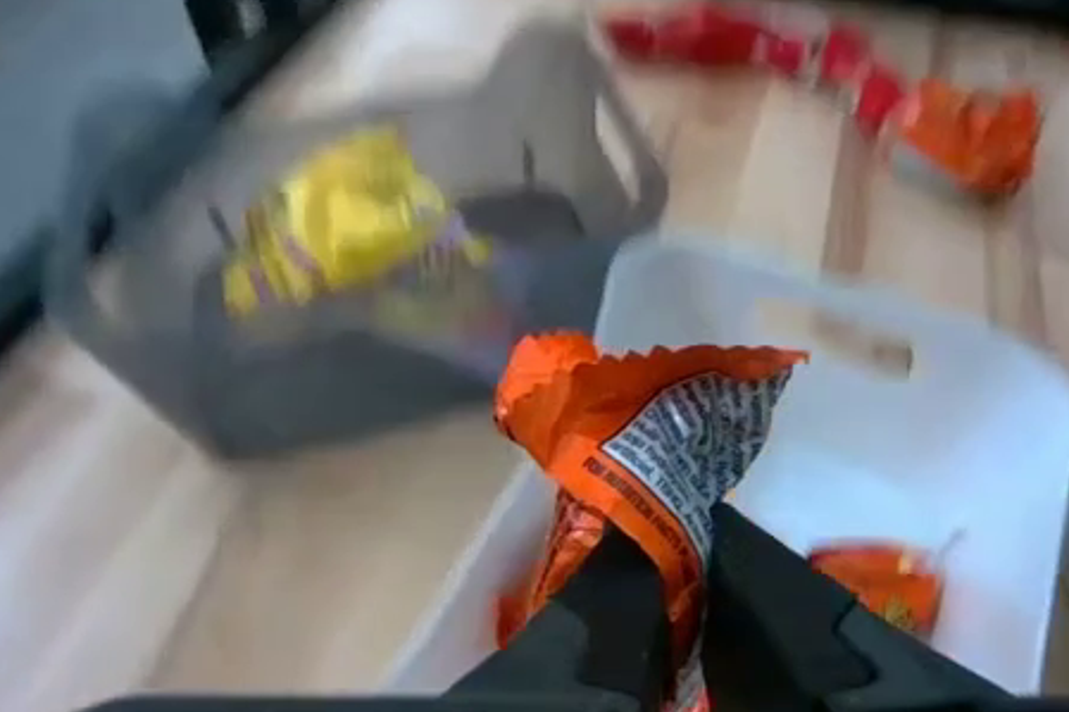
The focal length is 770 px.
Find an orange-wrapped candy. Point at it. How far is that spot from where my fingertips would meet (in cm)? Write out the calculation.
Where the fingertips would meet: pixel (680, 535), depth ≈ 11.0 cm
Orange-wrapped candy: pixel (970, 132), depth ≈ 37.5 cm
Ahead = object depth - fingertip depth = 37.5 - 11.0 = 26.5 cm
Right of the fingertips ≈ 16.6 cm
Down from the fingertips ≈ -15.0 cm
Straight-line distance = sqrt(ahead^2 + right^2 + down^2) = sqrt(26.5^2 + 16.6^2 + (-15.0)^2) = 34.7 cm
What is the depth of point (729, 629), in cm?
8.0
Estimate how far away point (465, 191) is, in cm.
37.2
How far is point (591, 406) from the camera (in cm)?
9.7
